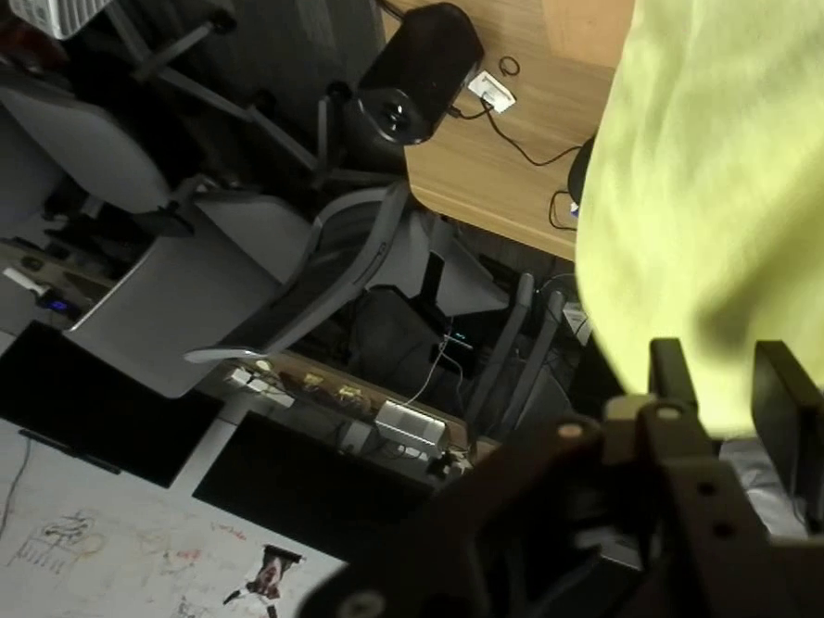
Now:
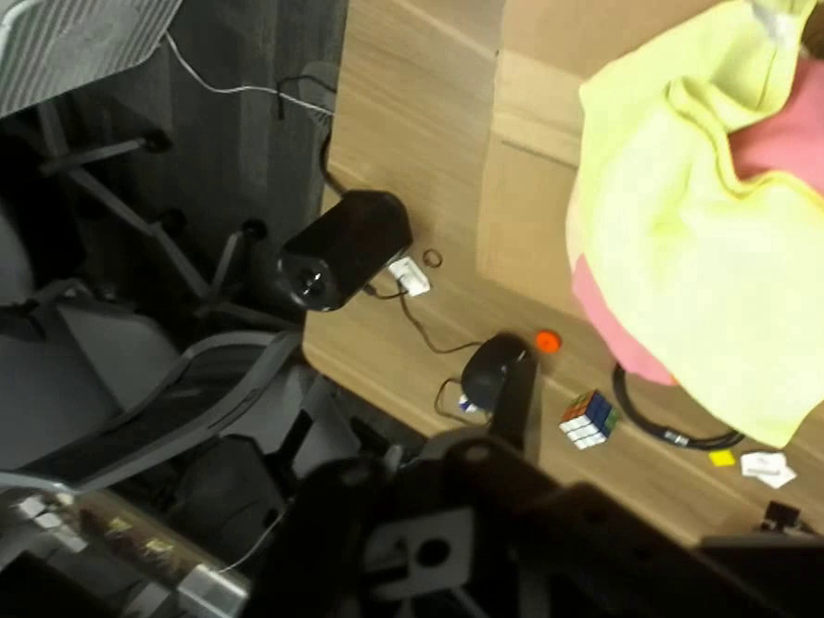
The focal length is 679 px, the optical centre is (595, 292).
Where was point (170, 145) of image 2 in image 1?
[235, 23]
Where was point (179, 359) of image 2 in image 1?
[312, 229]
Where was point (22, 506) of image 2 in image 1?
[234, 377]
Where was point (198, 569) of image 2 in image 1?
[387, 404]
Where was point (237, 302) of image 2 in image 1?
[346, 167]
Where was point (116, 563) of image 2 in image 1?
[321, 410]
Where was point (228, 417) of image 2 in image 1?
[368, 271]
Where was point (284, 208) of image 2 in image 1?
[358, 63]
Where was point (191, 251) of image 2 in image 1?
[290, 127]
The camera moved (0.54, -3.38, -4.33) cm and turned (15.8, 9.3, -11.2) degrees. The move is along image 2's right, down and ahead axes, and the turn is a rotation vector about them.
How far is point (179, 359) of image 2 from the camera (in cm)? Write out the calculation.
Match in image 1: (312, 229)
Lens distortion: small
Without the rotation = (312, 229) rotated by (-15.8, -9.3, 11.2) degrees = (172, 349)
Disparity in y = 349 - 359 = -10 px
Pixels from centre = 349 - 292 = 57 px
Depth = (focal length * move down - pixels from centre * move ahead) / disparity = (679 * (-3.38) - 57 * (-4.33)) / (-10) = (-2295.02 - (-246.81)) / (-10) = -2048.21 / (-10) = 204.8 cm
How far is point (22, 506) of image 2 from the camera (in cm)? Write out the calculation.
Match in image 1: (234, 377)
Lens distortion: small
Without the rotation = (234, 377) rotated by (-15.8, -9.3, 11.2) degrees = (15, 500)
Disparity in x = 15 - 22 = -7 px, too small to triangulate
Depth ~ 253.2 cm
